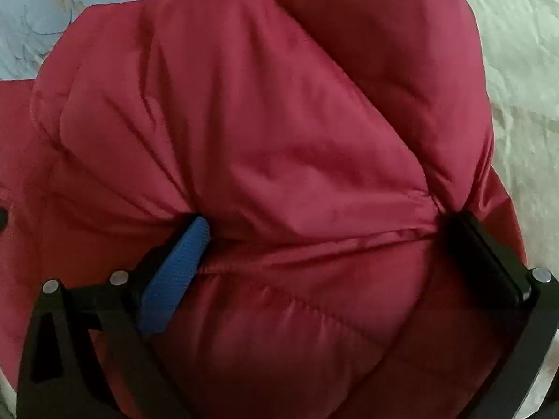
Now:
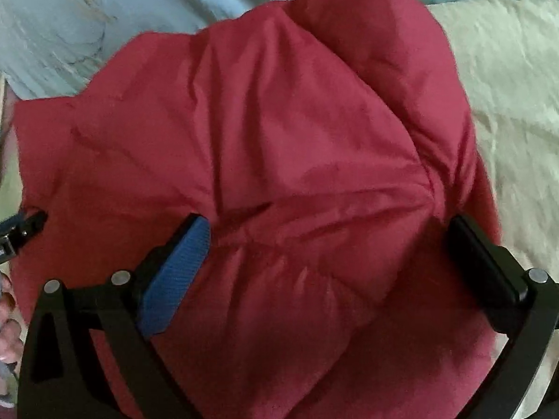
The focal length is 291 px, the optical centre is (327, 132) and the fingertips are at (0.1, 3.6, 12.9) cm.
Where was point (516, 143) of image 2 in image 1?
[534, 142]
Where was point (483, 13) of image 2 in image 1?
out of view
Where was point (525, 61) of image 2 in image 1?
[539, 45]
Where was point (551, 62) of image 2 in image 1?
out of view
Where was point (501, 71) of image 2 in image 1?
[512, 56]
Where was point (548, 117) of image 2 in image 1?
out of view
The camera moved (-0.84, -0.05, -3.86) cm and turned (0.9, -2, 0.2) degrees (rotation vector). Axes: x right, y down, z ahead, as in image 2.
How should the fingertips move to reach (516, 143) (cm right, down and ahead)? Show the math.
Match in image 1: (534, 142)
Lens distortion: too large to triangulate
Depth by eye: about 16.0 cm
Right of the camera: about 12.2 cm
Down from the camera: about 0.7 cm
From the fingertips = (right, down, depth) - fingertips = (12.2, 0.7, 16.0) - (0.1, 3.6, 12.9) = (12.1, -2.9, 3.1) cm
Between the fingers? no
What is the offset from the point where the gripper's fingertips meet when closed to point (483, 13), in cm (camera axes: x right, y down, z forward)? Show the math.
Match in image 1: out of view, so can't triangulate
Depth by eye: about 21.0 cm
Right of the camera: about 13.5 cm
Down from the camera: about -10.3 cm
From the fingertips = (right, down, depth) - fingertips = (13.5, -10.3, 21.0) - (0.1, 3.6, 12.9) = (13.4, -13.9, 8.1) cm
Between the fingers? no
